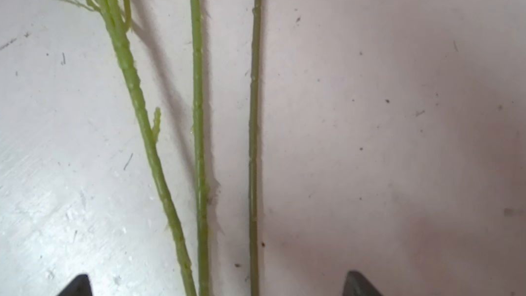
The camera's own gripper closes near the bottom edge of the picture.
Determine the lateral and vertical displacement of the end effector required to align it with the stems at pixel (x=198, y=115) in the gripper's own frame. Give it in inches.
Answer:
Approximately 0.5 inches to the left and 0.3 inches up.
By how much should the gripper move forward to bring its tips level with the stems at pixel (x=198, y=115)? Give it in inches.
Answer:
That'd be 3.3 inches.
